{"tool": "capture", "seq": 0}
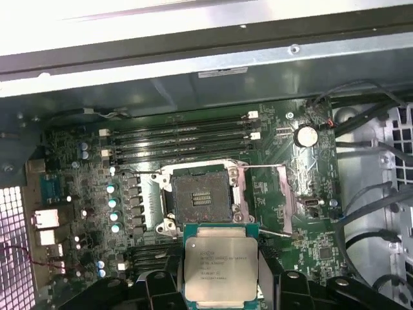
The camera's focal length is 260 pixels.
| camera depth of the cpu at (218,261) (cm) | 14.4 |
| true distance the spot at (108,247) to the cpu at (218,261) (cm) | 17.5 |
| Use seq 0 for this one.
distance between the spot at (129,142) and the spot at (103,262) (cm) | 13.0 |
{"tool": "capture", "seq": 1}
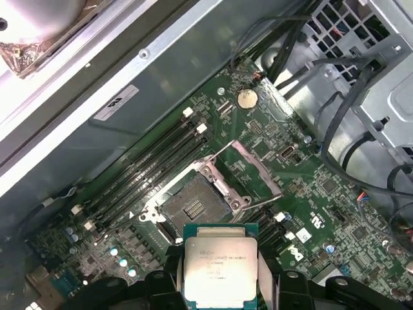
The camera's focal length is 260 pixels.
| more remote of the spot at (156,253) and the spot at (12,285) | spot at (156,253) |
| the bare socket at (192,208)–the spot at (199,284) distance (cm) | 12.2 |
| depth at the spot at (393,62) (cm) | 18.5 |
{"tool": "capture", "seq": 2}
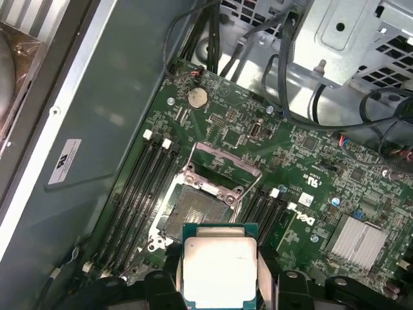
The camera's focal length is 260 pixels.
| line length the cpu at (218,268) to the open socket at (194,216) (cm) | 12.2 |
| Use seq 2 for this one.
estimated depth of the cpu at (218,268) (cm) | 14.4 |
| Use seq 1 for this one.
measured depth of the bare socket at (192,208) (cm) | 26.4 |
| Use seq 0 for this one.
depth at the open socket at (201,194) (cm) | 26.4 |
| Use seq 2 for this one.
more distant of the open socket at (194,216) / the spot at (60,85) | open socket at (194,216) |
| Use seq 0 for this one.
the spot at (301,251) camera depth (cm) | 26.7 |
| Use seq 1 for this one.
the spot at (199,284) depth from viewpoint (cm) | 14.4 |
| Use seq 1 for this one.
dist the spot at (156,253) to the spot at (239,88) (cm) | 19.1 |
